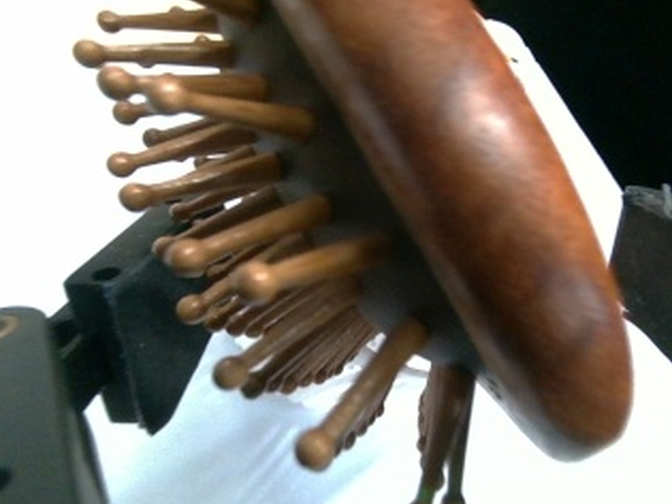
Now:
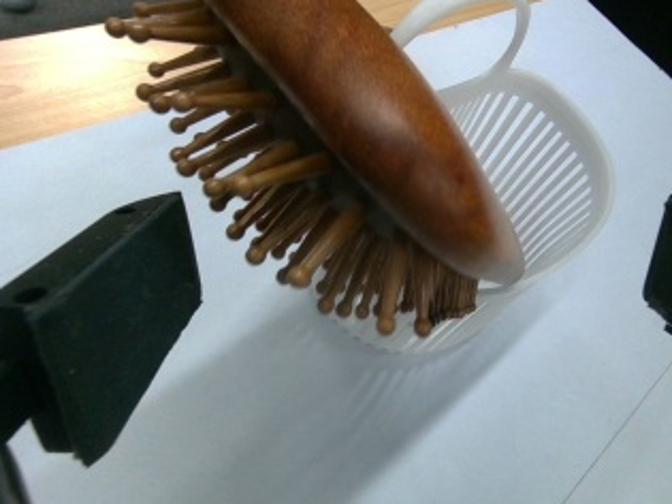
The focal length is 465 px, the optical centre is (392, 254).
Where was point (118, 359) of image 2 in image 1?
on the gripper
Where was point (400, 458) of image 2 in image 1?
out of view
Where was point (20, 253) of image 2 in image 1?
out of view
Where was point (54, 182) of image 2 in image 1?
out of view
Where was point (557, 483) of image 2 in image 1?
out of view
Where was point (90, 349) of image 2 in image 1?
on the gripper
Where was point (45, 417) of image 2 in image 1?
on the gripper
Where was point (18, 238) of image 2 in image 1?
out of view
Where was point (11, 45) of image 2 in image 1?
out of view
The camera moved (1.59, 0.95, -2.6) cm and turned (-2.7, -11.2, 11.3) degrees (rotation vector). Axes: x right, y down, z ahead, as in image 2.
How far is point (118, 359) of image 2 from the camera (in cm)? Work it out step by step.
Match in image 1: it moves with the camera, so can't triangulate
Depth ≈ 6.8 cm
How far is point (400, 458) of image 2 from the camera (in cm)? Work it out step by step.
Match in image 1: out of view, so can't triangulate
Depth ≈ 21.3 cm
